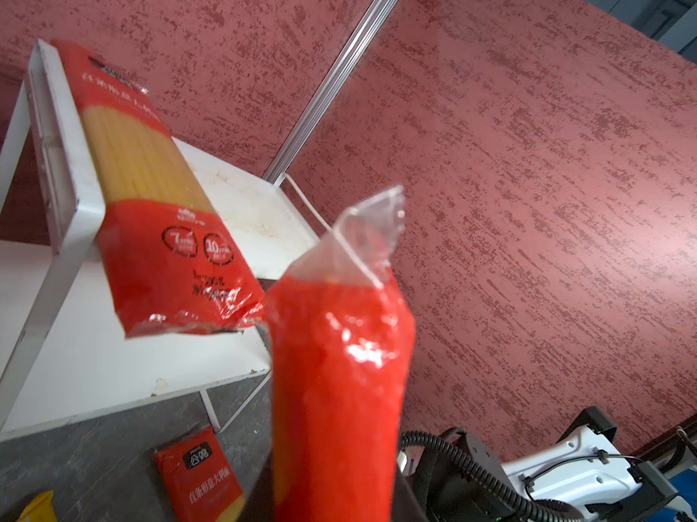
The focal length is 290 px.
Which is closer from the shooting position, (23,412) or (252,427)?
(23,412)

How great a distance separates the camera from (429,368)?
2.464 ft

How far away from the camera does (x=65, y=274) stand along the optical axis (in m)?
0.143

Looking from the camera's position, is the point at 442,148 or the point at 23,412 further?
the point at 442,148

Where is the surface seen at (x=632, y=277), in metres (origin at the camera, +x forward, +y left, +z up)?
(0.614, -0.550, -0.030)

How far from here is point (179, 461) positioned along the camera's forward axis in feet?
1.254

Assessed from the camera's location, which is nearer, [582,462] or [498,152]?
[582,462]

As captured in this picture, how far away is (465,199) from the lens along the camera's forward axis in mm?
698

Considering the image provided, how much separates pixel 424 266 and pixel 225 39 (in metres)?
0.591

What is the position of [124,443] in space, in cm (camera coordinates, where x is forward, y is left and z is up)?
(37.4, 29.9, -22.7)

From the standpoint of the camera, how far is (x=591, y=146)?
619mm

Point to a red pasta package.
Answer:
(335, 386)

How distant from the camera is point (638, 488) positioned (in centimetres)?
34.0

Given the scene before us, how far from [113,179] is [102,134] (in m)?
0.050

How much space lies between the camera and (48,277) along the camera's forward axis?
140mm

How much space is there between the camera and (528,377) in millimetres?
683

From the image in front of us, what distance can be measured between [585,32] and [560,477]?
73.2 centimetres

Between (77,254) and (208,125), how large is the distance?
52.4cm
